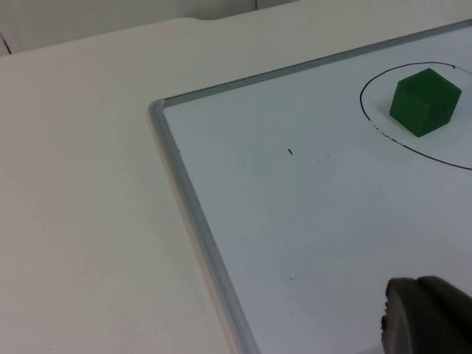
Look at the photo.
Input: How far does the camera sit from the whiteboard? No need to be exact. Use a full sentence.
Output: The camera's distance to the whiteboard comes out to 48 centimeters.
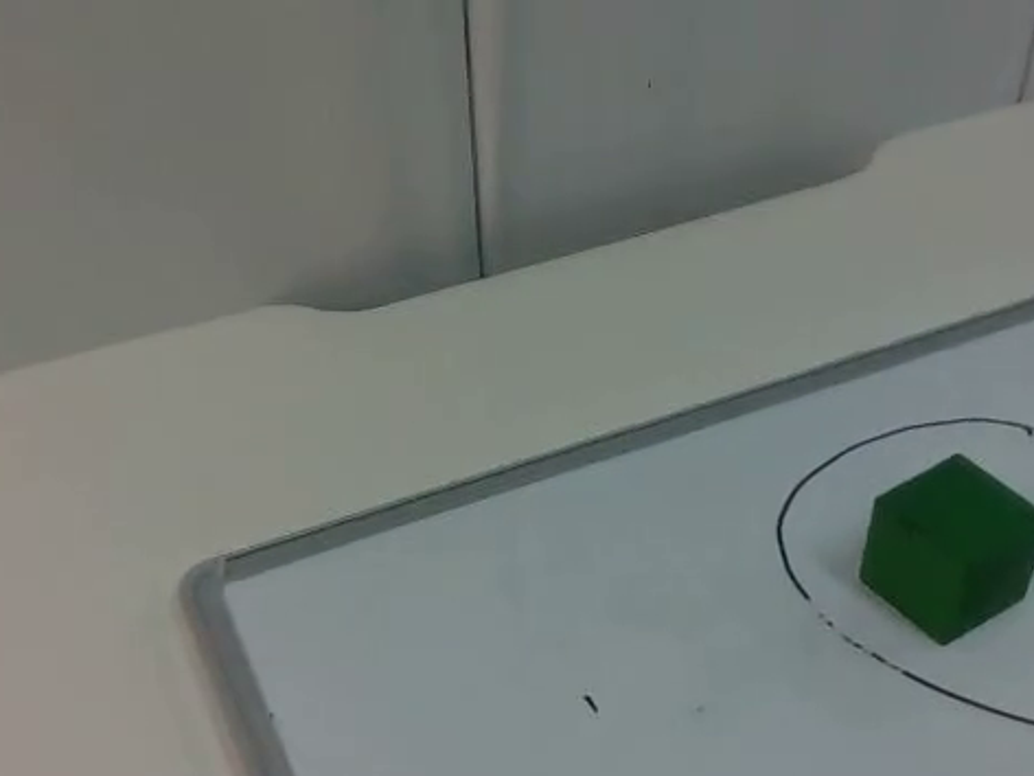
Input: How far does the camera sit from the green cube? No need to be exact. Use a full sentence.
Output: The camera's distance to the green cube comes out to 54 centimeters.
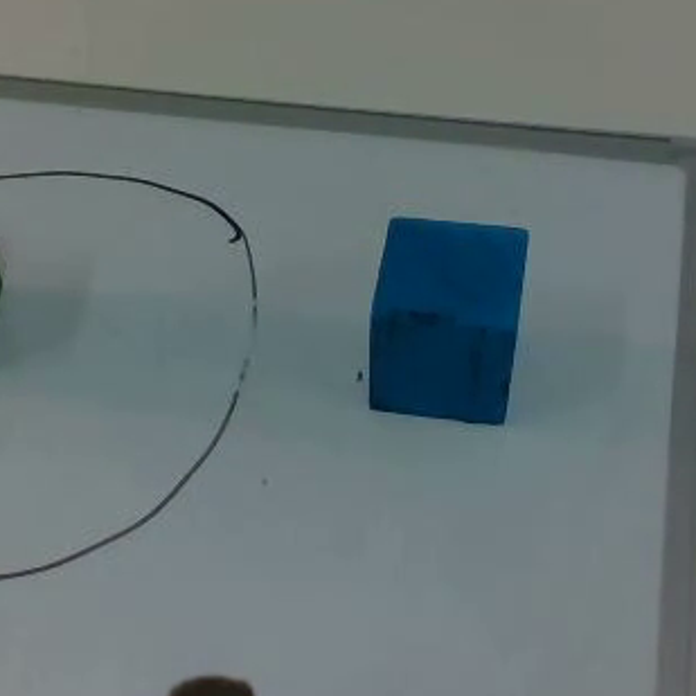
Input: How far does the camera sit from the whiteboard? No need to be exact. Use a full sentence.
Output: The camera's distance to the whiteboard comes out to 43 centimeters.
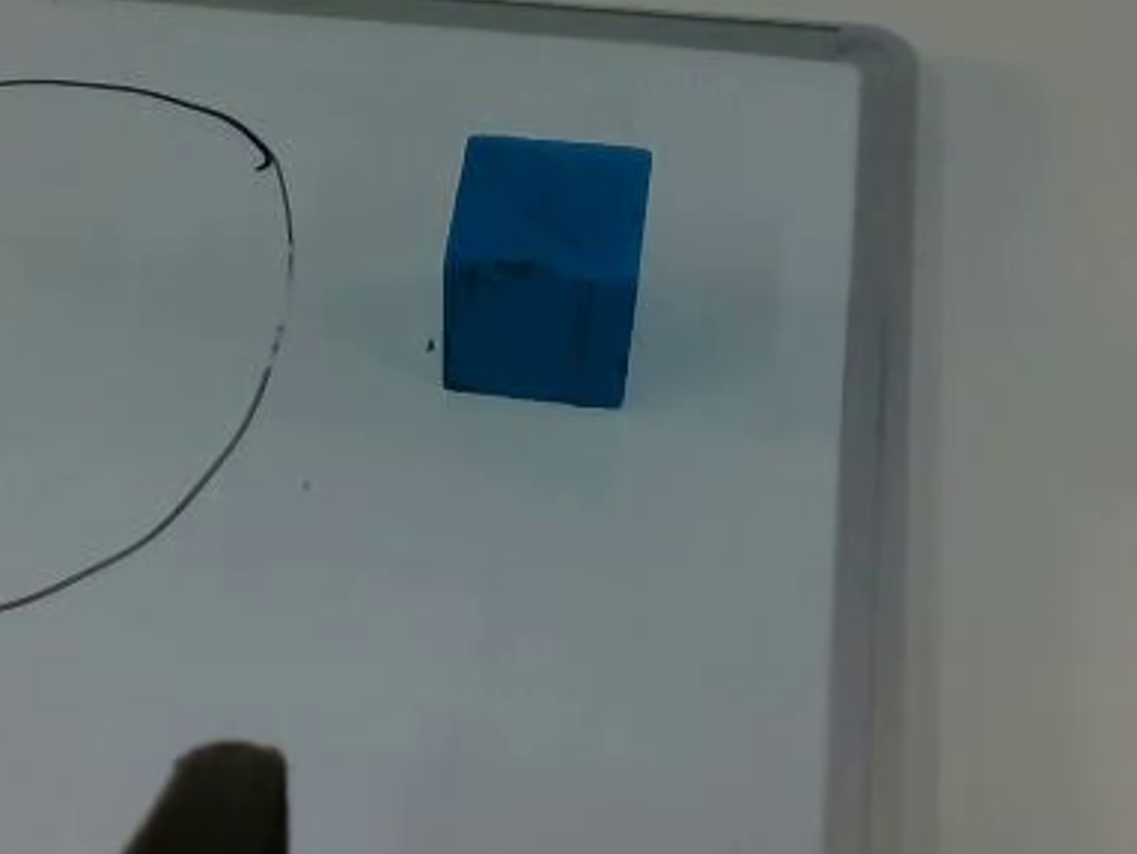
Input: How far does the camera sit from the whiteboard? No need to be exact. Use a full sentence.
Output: The camera's distance to the whiteboard comes out to 43 centimeters.
